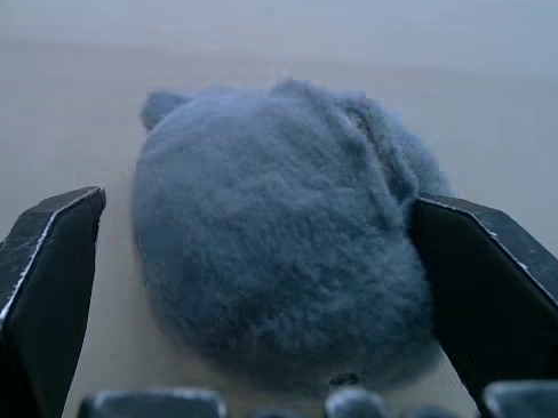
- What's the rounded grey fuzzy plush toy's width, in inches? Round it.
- 2 inches
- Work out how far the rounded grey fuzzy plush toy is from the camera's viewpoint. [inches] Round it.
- 3 inches
